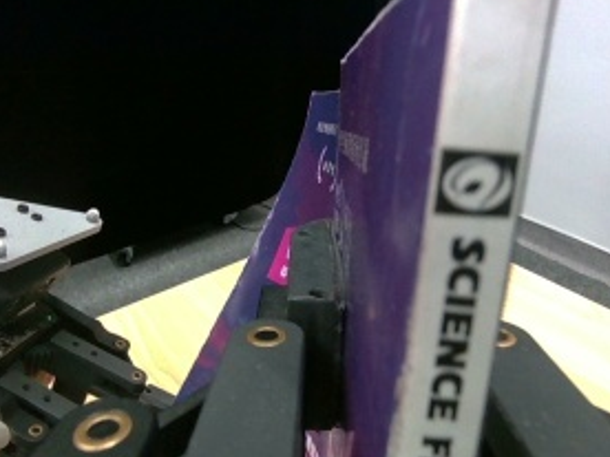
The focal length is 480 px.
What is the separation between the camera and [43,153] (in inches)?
46.15

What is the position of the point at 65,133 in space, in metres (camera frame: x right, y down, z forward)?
(-0.588, -0.233, 1.185)

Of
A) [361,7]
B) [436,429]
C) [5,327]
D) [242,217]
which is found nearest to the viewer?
[436,429]

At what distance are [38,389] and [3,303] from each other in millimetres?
42

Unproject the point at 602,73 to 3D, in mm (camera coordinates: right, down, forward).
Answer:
(810, -421, 1285)

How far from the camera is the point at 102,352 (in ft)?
0.772

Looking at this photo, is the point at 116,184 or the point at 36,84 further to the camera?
the point at 116,184

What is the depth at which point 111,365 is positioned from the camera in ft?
0.754

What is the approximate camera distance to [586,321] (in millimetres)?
411

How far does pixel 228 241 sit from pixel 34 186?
0.680 meters

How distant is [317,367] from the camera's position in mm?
80

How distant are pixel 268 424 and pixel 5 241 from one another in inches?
6.69

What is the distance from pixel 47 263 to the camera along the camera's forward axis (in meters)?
0.206

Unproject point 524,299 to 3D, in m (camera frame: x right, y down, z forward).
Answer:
(0.204, 0.066, 0.441)

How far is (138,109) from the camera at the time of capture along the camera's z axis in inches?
50.37

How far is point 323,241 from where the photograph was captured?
0.103m

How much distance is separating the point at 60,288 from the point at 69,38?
78.6cm

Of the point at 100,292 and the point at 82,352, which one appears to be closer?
the point at 82,352

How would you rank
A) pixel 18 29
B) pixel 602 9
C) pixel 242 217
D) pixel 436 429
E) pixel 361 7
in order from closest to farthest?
pixel 436 429 < pixel 18 29 < pixel 602 9 < pixel 361 7 < pixel 242 217

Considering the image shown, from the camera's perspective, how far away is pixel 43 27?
1.056m

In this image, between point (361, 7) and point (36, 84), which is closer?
point (36, 84)

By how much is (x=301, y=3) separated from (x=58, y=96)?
73.1 cm

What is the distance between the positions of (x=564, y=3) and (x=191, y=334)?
1396mm
